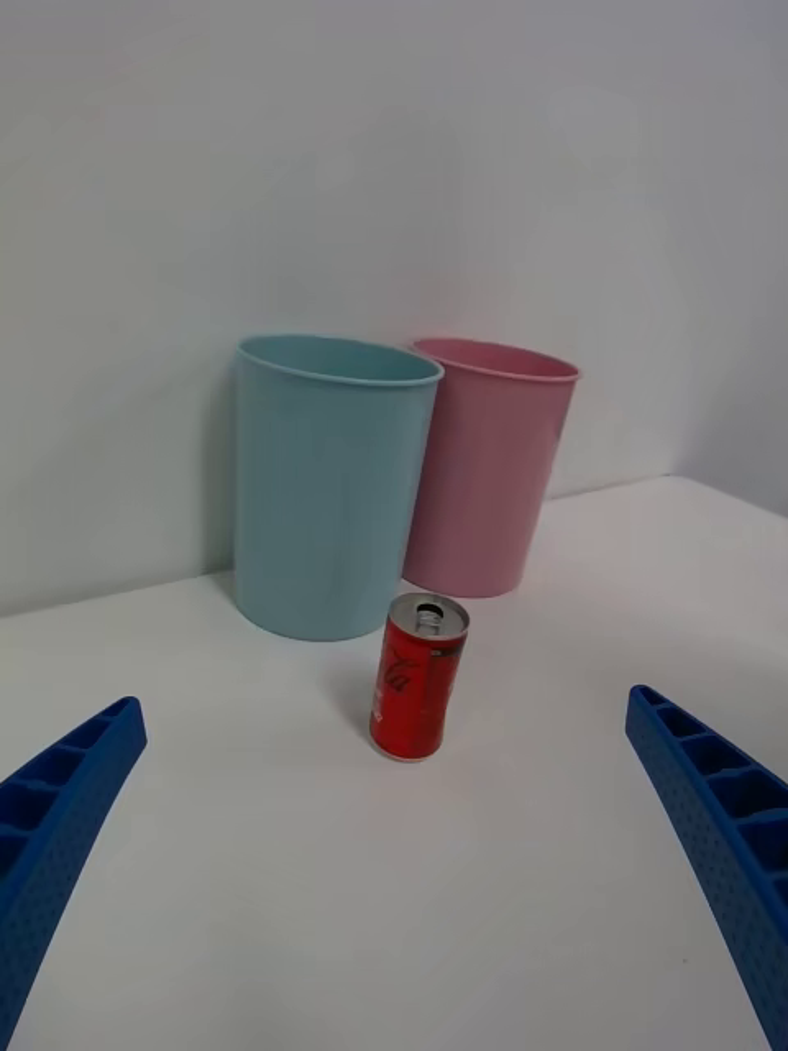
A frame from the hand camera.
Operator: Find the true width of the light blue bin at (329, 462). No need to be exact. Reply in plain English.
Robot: About 6 in across.
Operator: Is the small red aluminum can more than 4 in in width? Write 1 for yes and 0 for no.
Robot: 0
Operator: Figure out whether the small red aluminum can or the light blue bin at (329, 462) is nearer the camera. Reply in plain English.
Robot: The small red aluminum can.
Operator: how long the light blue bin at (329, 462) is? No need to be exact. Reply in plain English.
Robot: Estimated 10 in.
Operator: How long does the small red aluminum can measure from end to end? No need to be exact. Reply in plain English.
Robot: 4 in.
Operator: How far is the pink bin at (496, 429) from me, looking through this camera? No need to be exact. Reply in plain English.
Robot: It's roughly 22 in from the lens.
